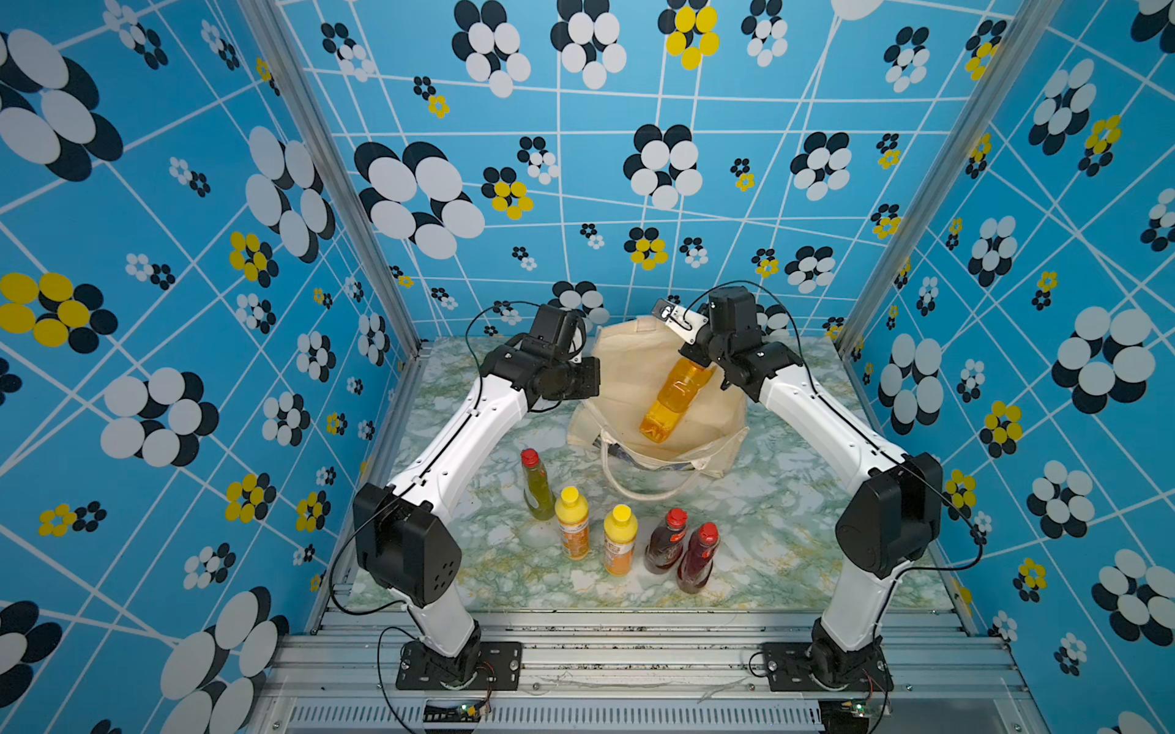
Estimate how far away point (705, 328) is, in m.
0.753
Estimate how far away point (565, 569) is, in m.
0.859
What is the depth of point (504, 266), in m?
1.090
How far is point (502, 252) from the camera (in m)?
1.058
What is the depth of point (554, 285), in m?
1.129
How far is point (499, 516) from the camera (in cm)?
92.7
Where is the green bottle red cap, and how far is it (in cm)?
(540, 498), 81.9 cm
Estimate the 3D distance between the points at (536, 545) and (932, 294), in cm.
96.8
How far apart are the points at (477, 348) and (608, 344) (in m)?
0.482
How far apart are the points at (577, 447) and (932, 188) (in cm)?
89.8
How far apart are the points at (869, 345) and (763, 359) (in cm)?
72.3
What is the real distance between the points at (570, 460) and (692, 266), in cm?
54.6
